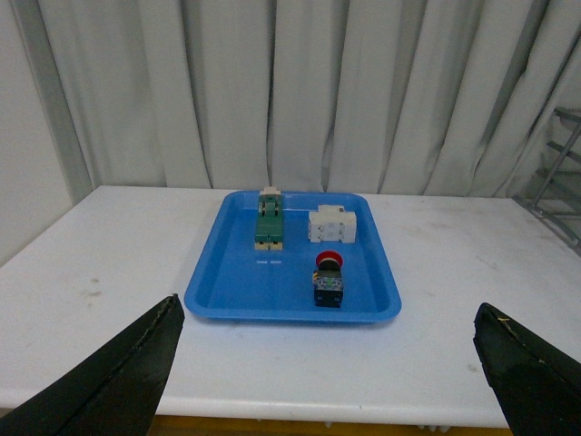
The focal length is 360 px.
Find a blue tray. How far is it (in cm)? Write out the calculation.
Position in the image: (228, 282)
Edges: (202, 254), (387, 259)
Apparent span = √((387 - 202)² + (259 - 254)²) = 185 px
Physical span ≈ 26.1 cm
Distance from the camera = focal length · physical span / apparent span = 360 · 26.1 / 185 = 50.8 cm
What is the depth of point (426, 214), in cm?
68.3
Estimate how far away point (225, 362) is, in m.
0.394
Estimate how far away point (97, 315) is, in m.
0.454
